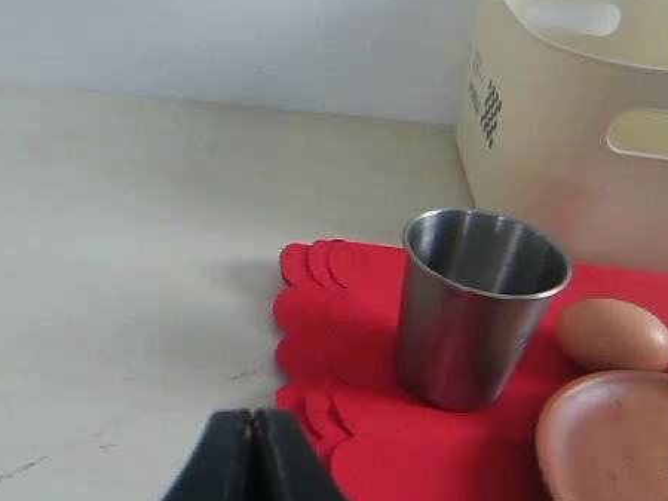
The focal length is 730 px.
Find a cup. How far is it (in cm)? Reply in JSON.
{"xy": [463, 327], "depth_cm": 33.0}
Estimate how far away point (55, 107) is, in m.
0.645
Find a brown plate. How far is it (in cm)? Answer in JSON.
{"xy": [631, 442], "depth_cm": 34.9}
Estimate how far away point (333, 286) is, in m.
0.431
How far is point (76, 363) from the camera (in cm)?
38.1
